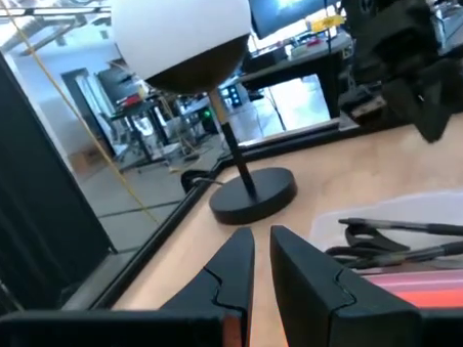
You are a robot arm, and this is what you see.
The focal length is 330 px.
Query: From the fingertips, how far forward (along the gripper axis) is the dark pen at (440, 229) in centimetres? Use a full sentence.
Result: Measured along the approach axis, the fingertips are short of the dark pen at (440, 229) by 20 cm.
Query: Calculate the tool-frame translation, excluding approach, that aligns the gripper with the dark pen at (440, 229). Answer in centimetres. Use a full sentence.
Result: To center the dark pen at (440, 229) on the tool axis, the gripper moves 20 cm right and 11 cm down.
